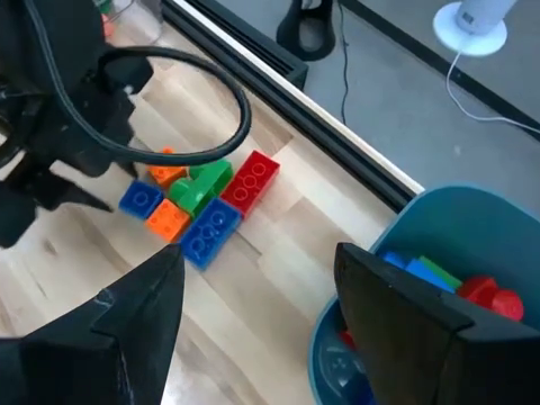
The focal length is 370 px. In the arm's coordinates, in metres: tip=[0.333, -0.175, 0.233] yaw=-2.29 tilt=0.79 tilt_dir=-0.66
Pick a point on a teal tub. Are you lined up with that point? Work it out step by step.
Teal tub: pixel (505, 241)
Where the gripper would land if it went straight down: (262, 331)
Error right in the picture ~ 0.176 m
Error up in the picture ~ 0.053 m
Picture right, in the arm's axes = (cos(yaw), sin(yaw)) = (cos(-2.29), sin(-2.29)) = (-0.659, -0.752)
Picture up, in the arm's axes = (-sin(yaw), cos(yaw)) = (0.752, -0.659)
Move = error right * picture right + error up * picture up = 0.176 * (-0.659, -0.752) + 0.053 * (0.752, -0.659) = (-0.076, -0.167) m
Target = tip + move = (0.333, -0.175) + (-0.076, -0.167) = (0.257, -0.342) m
Length of the move = sqrt((-0.076)**2 + (-0.167)**2) = 0.183 m
Lined up (within 0.02 m)? 0.183 >= 0.02, so no
